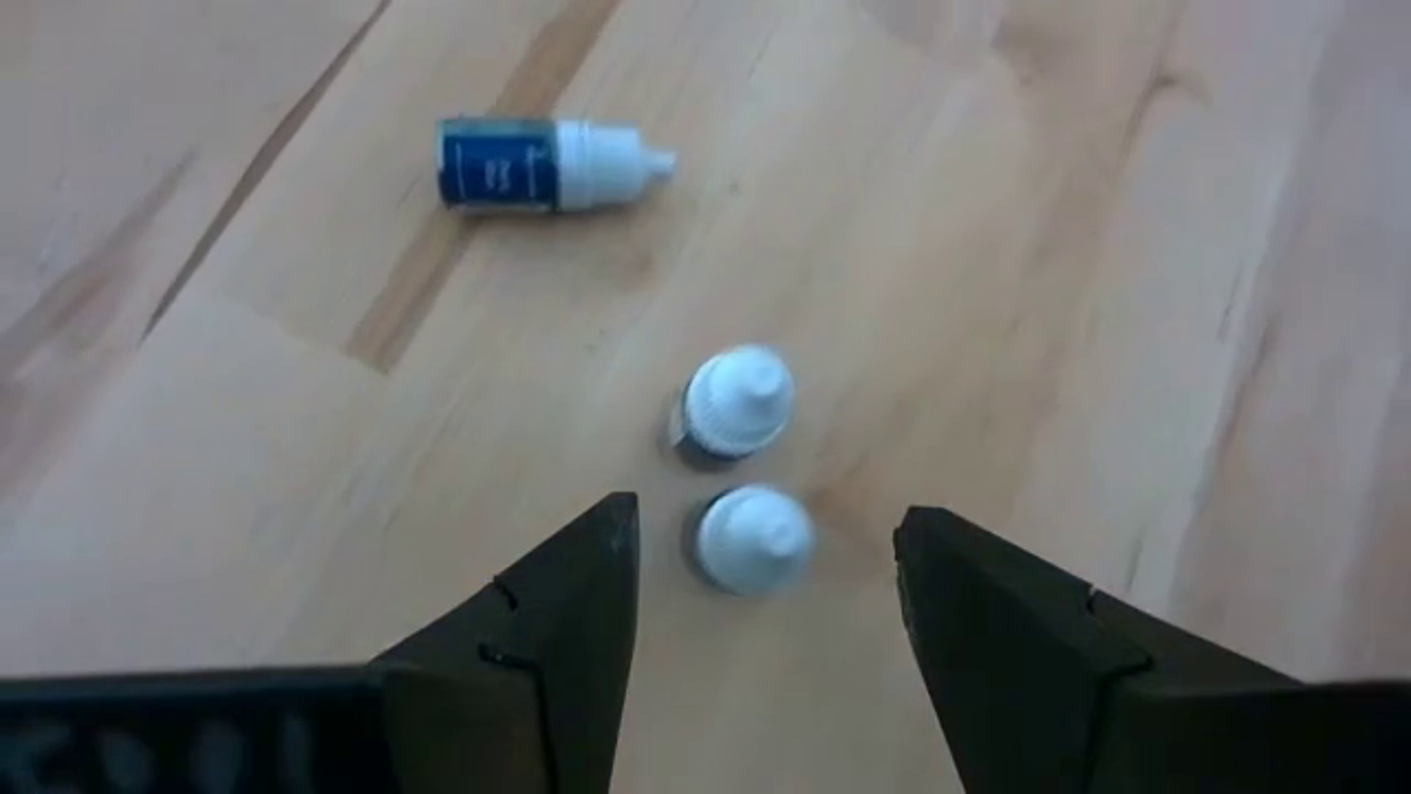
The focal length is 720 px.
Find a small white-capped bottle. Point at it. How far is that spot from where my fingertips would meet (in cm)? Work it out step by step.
Where the fingertips would meet: at (778, 528), depth ≈ 11.0 cm
Small white-capped bottle: at (516, 164), depth ≈ 14.0 cm
Forward = object depth - fingertip depth = 14.0 - 11.0 = 3.0 cm
Right of the fingertips ≈ -4.8 cm
Down from the fingertips ≈ -6.6 cm
Straight-line distance = sqrt(forward^2 + right^2 + down^2) = sqrt(3.0^2 + (-4.8)^2 + (-6.6)^2) = 8.7 cm
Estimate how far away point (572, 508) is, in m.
0.14
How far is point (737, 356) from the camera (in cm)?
11.8
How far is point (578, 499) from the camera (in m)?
0.15
